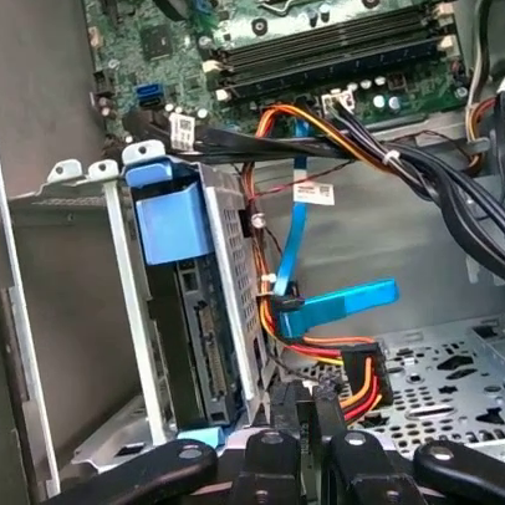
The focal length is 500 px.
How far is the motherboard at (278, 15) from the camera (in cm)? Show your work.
True size ≈ 24.2 cm
Edge pixels: (87, 24), (451, 7)
Size in pixels = √((451 − 87)² + (24 − 7)²) = 364 px
Depth = focal length × true size ÷ size in pixels = 500 × 24.2 ÷ 364 = 33.2 cm
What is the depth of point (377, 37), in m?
0.313
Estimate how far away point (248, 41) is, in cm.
32.9
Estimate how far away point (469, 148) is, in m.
0.290
